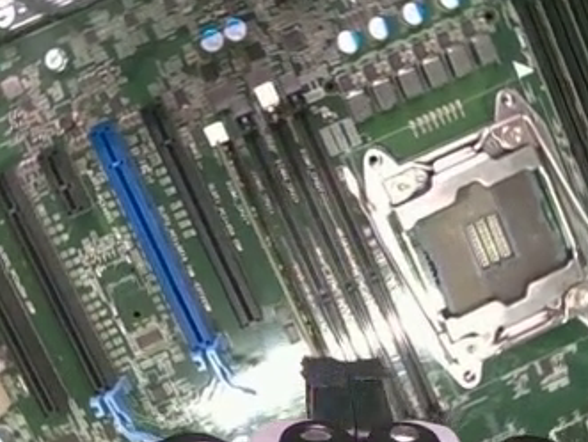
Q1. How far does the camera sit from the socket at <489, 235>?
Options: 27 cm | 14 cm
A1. 27 cm

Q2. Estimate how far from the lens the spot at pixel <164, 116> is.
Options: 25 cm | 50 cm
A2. 25 cm

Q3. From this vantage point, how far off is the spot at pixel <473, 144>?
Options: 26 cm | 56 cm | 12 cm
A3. 26 cm

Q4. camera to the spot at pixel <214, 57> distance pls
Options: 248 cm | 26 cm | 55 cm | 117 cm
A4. 26 cm

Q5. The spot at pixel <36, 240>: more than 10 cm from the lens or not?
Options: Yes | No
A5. Yes

